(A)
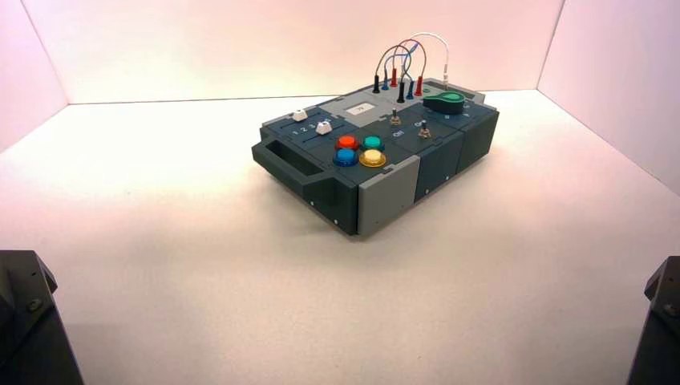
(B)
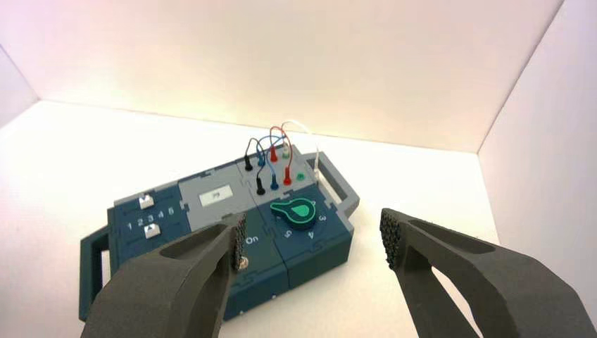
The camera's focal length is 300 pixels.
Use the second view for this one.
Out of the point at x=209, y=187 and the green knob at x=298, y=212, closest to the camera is the green knob at x=298, y=212.
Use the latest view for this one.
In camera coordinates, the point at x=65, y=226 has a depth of 21.1 in.
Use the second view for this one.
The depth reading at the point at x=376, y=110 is 23.8 in.
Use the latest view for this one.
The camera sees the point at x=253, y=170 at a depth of 19.7 in.
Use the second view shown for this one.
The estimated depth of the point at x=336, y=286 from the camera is 17.6 in.
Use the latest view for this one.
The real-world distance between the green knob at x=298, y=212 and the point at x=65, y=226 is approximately 17.3 in.
